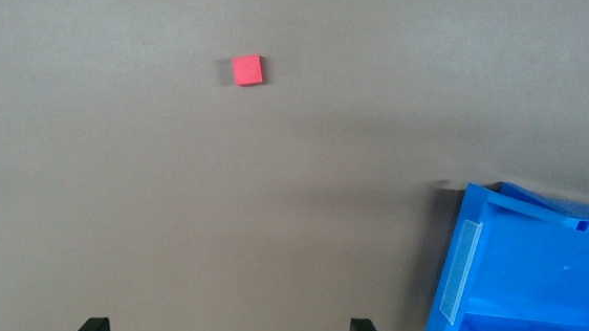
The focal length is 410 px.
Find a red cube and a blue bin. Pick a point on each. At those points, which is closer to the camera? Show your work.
Red cube: at (247, 71), depth ≈ 52.6 cm
Blue bin: at (510, 305), depth ≈ 64.7 cm
Comparison: 52.6 < 64.7
Answer: red cube
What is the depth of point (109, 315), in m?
0.674
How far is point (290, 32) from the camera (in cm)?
54.0
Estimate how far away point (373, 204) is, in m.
0.606
